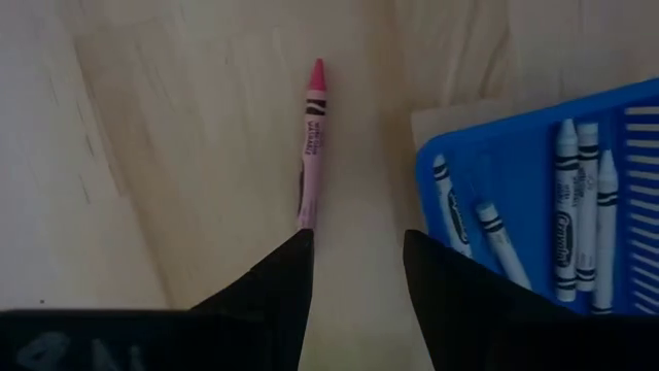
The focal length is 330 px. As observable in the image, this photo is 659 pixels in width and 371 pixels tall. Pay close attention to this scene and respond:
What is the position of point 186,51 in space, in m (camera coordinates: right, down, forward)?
(-0.062, -0.059, 0.142)

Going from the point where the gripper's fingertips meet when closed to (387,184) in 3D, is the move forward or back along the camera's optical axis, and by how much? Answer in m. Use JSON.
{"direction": "forward", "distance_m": 0.048}

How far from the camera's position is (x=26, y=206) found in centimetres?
16.0

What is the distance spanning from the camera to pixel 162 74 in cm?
14.4

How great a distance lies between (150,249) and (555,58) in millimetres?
208

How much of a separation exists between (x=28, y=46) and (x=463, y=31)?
18.6 centimetres

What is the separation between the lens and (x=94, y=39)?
0.141m

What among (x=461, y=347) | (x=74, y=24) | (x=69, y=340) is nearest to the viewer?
(x=69, y=340)

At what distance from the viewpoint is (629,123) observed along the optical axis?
0.145 m

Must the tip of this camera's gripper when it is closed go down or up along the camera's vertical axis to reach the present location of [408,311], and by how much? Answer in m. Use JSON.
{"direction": "down", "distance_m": 0.046}

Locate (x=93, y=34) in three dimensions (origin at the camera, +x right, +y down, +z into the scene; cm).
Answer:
(-10.2, -6.5, 14.0)

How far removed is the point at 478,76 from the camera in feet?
0.477

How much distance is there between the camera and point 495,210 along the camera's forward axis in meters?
0.156

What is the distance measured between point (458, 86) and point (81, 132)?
0.561ft

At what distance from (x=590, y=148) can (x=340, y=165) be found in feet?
0.363

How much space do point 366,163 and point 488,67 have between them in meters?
0.067

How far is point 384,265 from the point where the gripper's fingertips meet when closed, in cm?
6.4

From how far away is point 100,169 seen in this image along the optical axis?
0.155 metres

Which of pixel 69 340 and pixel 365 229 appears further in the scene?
pixel 365 229

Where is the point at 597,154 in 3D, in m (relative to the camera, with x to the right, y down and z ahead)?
(0.119, -0.015, 0.147)

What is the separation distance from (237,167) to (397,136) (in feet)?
0.247

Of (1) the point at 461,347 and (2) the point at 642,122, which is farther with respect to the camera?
(2) the point at 642,122

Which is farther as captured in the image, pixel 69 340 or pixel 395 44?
pixel 395 44

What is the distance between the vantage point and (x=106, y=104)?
14.8 cm

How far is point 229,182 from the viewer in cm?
15.7

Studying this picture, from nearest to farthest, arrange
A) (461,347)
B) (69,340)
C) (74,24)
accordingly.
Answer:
1. (69,340)
2. (461,347)
3. (74,24)

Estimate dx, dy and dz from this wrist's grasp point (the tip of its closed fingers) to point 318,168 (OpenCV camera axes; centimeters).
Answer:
(-1.6, -2.8, 4.1)
